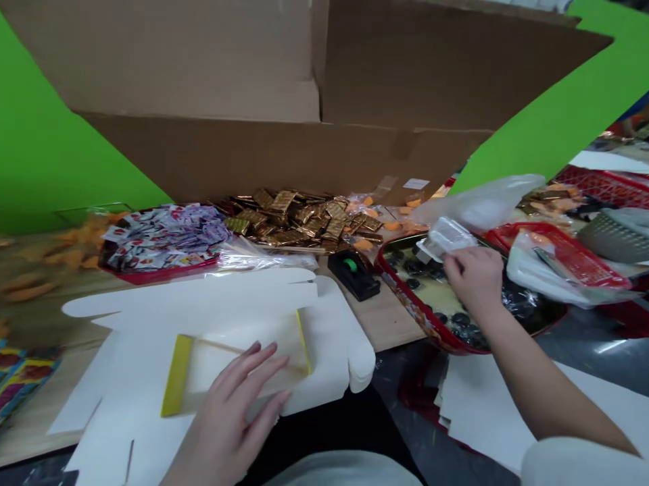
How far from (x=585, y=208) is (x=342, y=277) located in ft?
3.555

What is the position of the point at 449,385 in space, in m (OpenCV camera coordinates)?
(0.260, 0.390, 0.409)

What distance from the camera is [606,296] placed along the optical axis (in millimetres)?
382

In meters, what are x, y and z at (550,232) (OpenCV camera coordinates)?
(0.736, -0.043, 0.617)

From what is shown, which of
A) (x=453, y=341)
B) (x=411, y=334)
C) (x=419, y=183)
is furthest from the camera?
(x=419, y=183)

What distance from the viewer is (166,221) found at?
0.594 m

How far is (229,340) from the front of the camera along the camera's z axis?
0.431 metres

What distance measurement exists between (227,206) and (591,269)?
3.441ft

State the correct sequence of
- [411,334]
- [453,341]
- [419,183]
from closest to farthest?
[453,341] < [411,334] < [419,183]

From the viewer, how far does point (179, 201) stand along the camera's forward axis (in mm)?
697

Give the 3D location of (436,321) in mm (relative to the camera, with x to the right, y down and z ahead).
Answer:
(213, 197, 378)

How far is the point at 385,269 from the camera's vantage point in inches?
19.40

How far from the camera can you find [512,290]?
0.452 m

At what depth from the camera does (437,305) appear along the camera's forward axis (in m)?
0.472

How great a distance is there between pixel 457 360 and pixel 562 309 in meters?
0.270

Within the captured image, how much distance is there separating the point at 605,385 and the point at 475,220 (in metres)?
0.583

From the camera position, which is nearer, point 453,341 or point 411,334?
point 453,341

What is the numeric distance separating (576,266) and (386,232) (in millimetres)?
567

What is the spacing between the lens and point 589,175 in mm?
814

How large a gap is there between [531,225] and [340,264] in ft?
2.315

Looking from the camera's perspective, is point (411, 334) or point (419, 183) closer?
point (411, 334)

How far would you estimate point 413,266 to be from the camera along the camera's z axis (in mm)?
537
